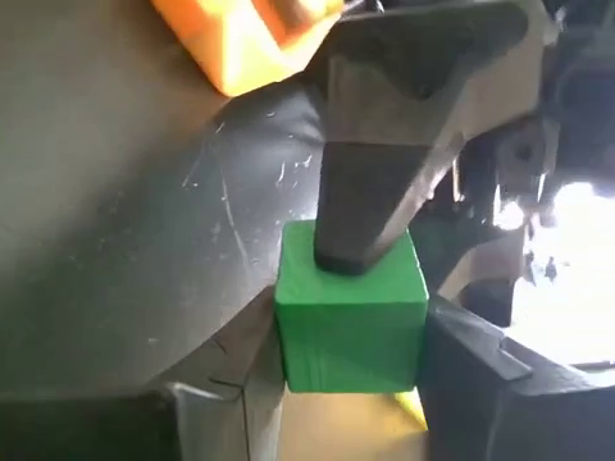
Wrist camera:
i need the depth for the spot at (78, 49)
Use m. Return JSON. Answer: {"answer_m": 0.229}
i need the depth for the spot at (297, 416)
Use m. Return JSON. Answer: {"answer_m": 0.293}
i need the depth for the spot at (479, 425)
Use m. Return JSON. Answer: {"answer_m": 0.065}
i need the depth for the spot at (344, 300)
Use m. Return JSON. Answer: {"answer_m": 0.078}
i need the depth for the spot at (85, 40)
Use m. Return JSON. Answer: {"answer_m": 0.234}
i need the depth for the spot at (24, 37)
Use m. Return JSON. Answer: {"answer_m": 0.207}
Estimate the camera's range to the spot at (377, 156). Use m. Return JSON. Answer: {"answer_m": 0.094}
